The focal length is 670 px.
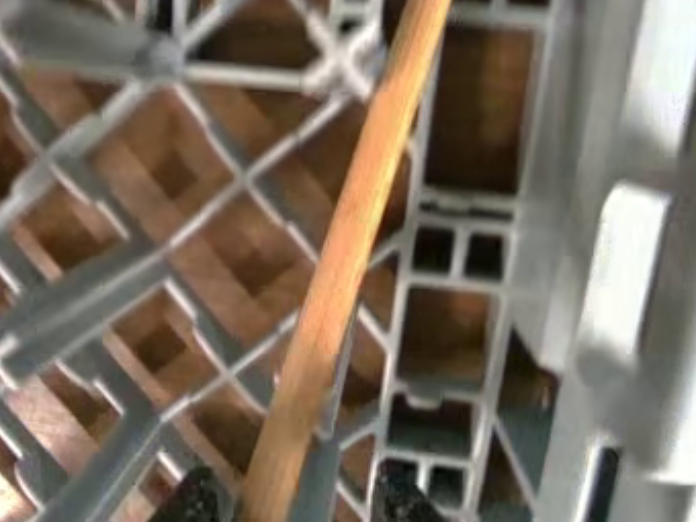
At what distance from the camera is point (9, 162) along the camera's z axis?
0.19 metres

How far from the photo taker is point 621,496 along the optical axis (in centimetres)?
11.2

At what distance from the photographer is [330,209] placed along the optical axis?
0.605 feet

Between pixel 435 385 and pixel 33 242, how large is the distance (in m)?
0.13

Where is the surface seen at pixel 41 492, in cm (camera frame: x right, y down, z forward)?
(-9.1, 6.8, 18.9)

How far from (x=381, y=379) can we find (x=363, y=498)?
35 mm

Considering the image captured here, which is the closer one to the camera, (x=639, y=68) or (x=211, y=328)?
(x=639, y=68)

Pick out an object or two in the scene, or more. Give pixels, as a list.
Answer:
- wooden chopstick (361,203)

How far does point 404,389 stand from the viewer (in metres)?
0.18

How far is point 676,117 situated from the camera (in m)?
0.10

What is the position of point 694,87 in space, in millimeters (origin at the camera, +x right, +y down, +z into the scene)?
(47, -24, 94)

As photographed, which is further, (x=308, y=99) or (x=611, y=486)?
(x=308, y=99)

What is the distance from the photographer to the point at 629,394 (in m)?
0.10

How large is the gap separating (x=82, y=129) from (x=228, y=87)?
0.129 ft

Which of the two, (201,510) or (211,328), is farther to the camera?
(211,328)

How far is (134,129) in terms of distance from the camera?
0.19 metres

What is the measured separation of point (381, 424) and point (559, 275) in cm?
7.4

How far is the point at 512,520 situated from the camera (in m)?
0.18
